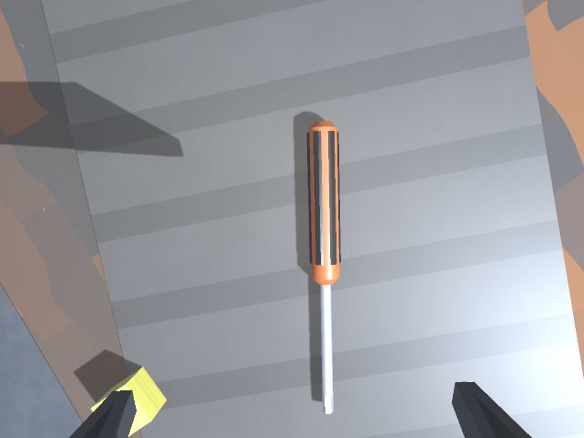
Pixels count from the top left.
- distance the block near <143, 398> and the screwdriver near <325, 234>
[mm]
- About 119 millimeters
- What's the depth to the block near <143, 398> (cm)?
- About 22.7 centimeters
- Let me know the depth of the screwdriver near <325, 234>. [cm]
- About 21.6 centimeters
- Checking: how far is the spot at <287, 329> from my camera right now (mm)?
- About 235 millimeters
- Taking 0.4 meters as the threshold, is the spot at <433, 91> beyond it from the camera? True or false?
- False
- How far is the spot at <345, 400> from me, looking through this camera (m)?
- About 0.236 meters
